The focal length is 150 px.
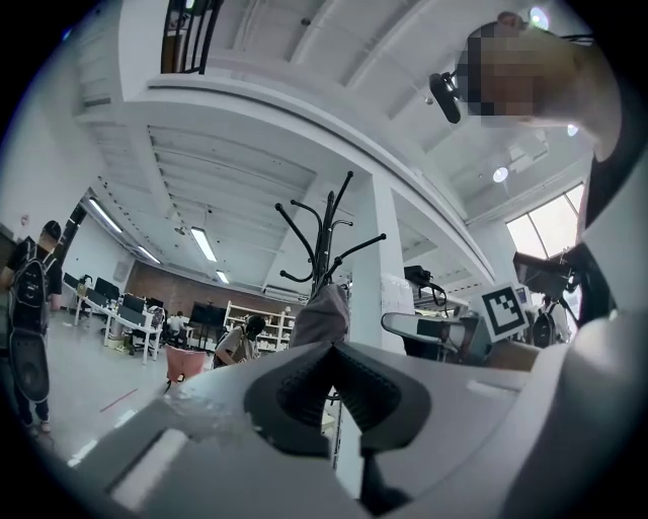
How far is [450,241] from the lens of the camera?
5.577ft

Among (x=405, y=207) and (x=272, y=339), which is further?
(x=272, y=339)

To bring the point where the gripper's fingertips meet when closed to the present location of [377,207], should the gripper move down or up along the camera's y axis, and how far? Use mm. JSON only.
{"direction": "up", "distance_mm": 410}

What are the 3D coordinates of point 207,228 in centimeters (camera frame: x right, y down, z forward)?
(-211.3, -58.5, 226.6)

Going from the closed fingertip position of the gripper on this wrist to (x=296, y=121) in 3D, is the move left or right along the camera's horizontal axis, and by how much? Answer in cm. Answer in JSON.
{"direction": "left", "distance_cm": 24.2}

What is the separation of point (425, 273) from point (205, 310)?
17.247 feet

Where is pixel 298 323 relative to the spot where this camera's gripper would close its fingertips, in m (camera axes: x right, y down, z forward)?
(-0.071, 0.083, 0.208)

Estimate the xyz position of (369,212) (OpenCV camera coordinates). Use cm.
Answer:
(28.6, -33.5, 99.0)

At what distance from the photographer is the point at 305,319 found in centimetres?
31.2

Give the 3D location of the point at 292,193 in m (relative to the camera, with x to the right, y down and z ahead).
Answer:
(-0.392, -0.776, 1.620)

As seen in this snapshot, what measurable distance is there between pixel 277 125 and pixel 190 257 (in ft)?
14.342

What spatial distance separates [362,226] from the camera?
1.004m

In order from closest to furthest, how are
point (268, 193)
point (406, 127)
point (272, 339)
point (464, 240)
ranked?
point (268, 193)
point (464, 240)
point (406, 127)
point (272, 339)

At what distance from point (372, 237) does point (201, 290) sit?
5114mm

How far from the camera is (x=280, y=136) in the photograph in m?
0.857

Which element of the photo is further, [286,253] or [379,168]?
[286,253]

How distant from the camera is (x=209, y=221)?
209.8 centimetres

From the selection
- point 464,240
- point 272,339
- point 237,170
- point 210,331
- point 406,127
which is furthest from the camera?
point 272,339

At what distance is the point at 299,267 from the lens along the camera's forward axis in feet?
10.064

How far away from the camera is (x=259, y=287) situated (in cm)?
463.9

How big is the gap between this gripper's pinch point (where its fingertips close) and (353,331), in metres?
0.777

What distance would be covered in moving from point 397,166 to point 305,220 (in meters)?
1.292

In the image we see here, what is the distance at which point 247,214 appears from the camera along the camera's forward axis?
195.9 cm

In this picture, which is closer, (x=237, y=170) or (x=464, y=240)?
(x=237, y=170)

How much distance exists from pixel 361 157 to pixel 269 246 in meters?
2.133

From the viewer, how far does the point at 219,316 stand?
3828 millimetres

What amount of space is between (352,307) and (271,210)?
1.628 metres
